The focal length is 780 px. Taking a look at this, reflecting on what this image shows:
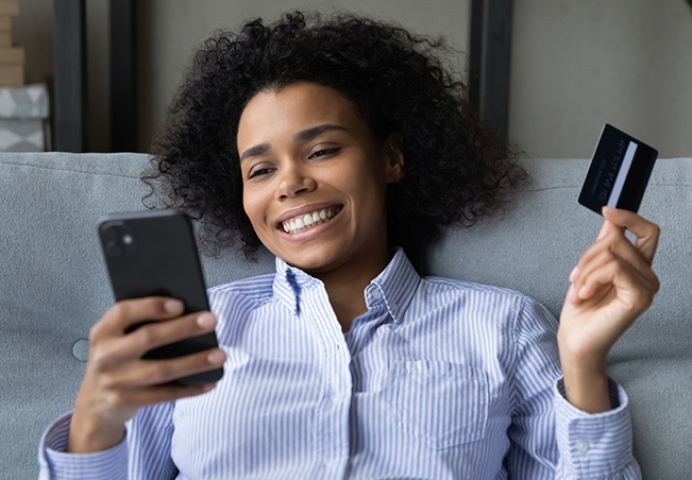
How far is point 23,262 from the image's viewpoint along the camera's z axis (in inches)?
46.9

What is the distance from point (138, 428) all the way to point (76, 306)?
27cm

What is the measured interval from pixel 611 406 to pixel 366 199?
44 cm

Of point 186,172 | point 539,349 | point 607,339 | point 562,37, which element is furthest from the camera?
point 562,37

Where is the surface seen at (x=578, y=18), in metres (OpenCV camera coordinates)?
(0.90, -0.86, 3.03)

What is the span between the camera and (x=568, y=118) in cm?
309

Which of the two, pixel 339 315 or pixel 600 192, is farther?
pixel 339 315

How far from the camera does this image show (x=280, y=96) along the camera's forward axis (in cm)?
118

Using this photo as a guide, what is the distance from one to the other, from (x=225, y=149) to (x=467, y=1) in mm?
1823

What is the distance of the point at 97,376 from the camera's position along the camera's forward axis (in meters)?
0.76

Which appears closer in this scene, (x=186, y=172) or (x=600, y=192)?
(x=600, y=192)

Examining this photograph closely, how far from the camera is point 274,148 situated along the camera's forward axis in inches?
44.8

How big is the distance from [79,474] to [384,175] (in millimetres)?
651

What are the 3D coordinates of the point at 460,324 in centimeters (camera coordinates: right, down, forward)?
(16, 12, 110)

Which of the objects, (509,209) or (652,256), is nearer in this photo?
(652,256)

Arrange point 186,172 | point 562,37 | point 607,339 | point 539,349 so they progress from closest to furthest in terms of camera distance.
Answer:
1. point 607,339
2. point 539,349
3. point 186,172
4. point 562,37

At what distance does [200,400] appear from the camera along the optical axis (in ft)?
3.32

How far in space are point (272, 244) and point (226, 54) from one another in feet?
1.25

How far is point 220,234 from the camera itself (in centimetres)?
131

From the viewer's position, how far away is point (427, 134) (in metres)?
1.33

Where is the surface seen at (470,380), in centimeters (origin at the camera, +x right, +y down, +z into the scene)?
(16, 18, 102)

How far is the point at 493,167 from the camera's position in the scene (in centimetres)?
130

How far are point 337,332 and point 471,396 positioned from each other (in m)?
0.20
